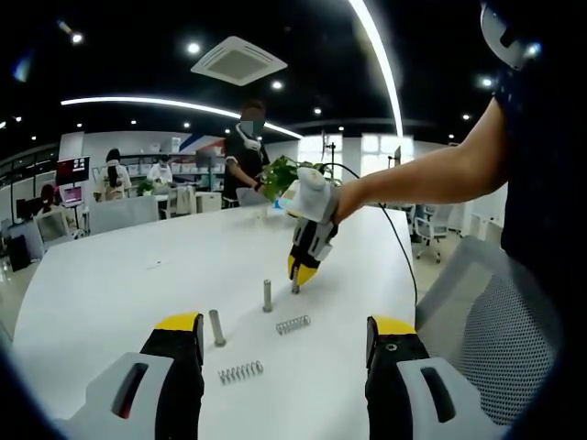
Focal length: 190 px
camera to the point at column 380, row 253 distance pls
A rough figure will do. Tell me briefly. 58 cm, roughly.
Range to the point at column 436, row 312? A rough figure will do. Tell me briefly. Estimated at 25 cm.
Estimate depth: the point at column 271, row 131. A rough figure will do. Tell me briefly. Maybe 543 cm.
